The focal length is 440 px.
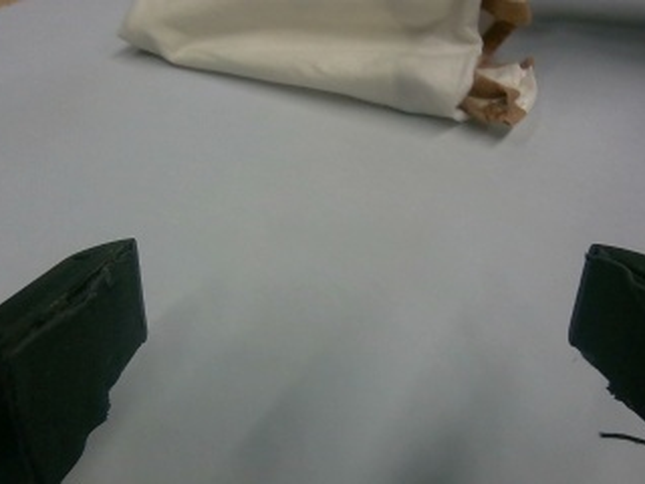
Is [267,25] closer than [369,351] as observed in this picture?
No

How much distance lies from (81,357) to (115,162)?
0.154 m

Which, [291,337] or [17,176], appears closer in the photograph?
[291,337]

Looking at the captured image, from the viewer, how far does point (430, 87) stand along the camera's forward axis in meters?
0.217

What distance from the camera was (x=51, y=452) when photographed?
0.062 meters

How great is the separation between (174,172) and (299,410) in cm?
12.2

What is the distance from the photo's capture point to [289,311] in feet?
0.488

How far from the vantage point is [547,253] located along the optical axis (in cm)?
16.8

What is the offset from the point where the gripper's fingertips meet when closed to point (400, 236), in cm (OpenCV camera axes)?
(2.2, -1.0, 5.9)

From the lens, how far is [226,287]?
155 mm

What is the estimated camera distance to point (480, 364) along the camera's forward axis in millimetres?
137

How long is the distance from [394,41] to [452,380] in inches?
7.12

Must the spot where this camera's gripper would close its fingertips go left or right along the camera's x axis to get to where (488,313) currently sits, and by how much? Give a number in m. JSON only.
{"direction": "right", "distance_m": 0.049}

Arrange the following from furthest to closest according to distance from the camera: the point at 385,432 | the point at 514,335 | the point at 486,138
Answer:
1. the point at 486,138
2. the point at 514,335
3. the point at 385,432

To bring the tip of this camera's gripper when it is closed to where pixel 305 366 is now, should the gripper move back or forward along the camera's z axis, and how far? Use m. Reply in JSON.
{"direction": "forward", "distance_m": 0.022}

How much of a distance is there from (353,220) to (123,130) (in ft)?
0.420

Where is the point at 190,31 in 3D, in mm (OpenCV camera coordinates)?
(-82, -130, 268)

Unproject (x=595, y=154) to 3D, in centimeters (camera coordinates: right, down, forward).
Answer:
(13.2, -4.2, 21.1)

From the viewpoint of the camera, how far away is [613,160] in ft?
0.684

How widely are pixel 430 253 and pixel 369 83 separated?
0.110m

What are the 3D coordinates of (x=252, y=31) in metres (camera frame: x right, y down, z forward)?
(-0.042, -0.127, 0.262)

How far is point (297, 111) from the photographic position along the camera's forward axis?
9.08 inches

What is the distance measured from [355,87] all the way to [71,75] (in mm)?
167

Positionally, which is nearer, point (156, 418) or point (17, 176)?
point (156, 418)

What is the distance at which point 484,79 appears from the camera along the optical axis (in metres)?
0.216

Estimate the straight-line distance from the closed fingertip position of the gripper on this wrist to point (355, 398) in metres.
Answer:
0.042

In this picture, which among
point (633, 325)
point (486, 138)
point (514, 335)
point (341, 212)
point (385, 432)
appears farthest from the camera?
point (486, 138)
